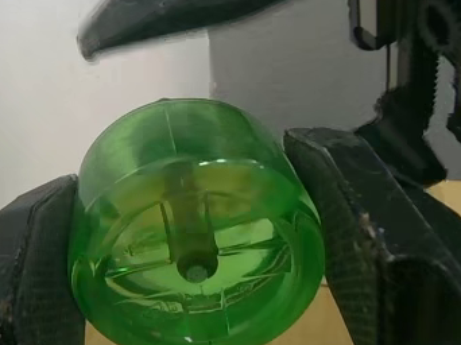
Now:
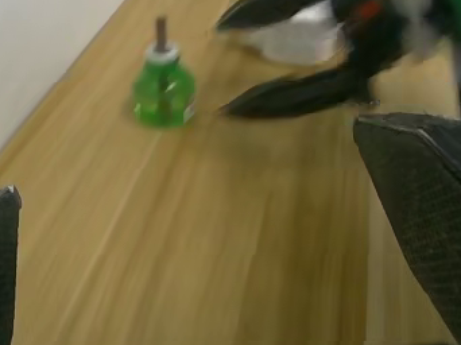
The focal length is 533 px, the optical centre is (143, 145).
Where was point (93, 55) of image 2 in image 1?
hidden
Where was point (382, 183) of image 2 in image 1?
on the gripper
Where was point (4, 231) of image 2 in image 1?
on the gripper
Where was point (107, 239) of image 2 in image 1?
out of view
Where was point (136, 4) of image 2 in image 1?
hidden
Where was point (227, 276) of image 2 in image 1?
out of view
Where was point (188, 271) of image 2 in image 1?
out of view
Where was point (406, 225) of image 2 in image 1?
on the gripper
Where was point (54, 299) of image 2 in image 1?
out of view
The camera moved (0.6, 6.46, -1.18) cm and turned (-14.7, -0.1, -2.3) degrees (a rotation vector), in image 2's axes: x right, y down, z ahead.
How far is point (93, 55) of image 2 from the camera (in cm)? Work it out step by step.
In image 1: hidden, so can't triangulate
Depth by eye ≈ 44.4 cm
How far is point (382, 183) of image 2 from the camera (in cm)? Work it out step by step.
In image 1: it moves with the camera, so can't triangulate
Depth by eye ≈ 9.9 cm
